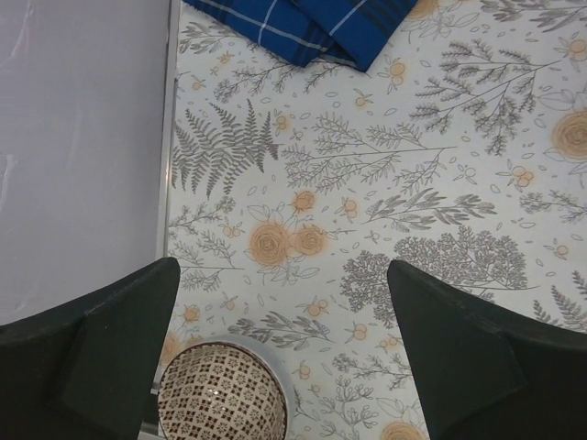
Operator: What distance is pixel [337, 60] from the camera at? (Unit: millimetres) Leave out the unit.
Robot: 338
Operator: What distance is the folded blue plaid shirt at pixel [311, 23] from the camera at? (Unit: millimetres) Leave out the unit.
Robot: 331
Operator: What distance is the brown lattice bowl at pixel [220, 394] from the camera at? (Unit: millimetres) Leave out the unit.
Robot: 304
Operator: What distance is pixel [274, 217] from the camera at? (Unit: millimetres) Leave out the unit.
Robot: 361
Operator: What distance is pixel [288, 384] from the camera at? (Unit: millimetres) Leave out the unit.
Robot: 355
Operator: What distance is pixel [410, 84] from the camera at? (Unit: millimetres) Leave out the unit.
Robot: 323
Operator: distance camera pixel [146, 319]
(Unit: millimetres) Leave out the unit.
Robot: 116
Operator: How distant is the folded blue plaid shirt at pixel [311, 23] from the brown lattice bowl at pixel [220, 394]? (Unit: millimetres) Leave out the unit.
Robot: 342
